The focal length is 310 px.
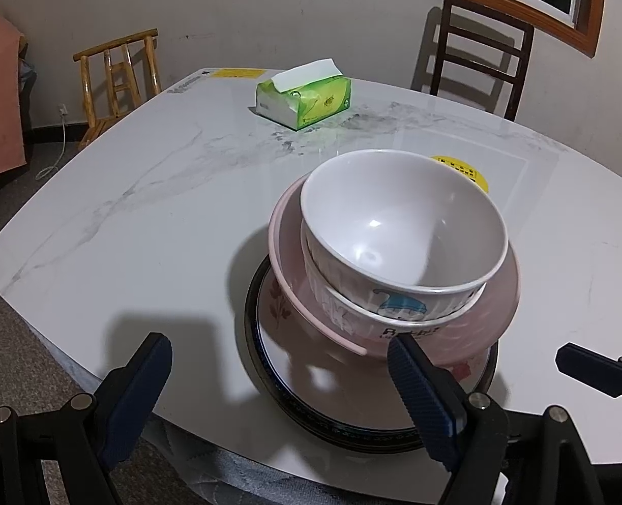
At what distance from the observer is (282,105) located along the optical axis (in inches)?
16.86

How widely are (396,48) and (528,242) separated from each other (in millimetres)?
1005

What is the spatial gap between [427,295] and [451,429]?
0.206 feet

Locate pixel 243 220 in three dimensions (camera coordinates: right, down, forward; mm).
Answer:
(-68, -32, 314)

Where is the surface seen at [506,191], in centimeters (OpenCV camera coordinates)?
(28.2, -8.6, 37.9)

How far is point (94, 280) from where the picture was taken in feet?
0.836

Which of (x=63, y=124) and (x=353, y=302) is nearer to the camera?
(x=353, y=302)

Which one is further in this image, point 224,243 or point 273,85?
point 273,85

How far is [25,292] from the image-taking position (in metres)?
0.235

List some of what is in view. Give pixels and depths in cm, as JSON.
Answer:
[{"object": "white bowl", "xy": [403, 222], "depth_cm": 20.6}, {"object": "white marble table", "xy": [138, 212], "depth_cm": 32.0}, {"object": "green tissue box", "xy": [306, 102], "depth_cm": 41.8}, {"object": "pink bowl", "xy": [489, 319], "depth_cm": 14.4}, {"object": "dark-rimmed plate", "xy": [280, 390], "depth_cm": 17.1}]

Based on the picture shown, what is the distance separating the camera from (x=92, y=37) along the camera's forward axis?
1.054 meters

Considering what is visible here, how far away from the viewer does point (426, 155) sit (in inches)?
16.53

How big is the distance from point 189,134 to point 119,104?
1259 millimetres

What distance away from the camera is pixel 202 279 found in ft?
0.870

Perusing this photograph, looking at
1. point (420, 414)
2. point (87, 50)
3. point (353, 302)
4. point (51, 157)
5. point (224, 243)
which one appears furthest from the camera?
point (51, 157)

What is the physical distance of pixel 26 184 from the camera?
130.1cm

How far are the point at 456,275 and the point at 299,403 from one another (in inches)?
4.69

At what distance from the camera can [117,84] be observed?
3.795 feet
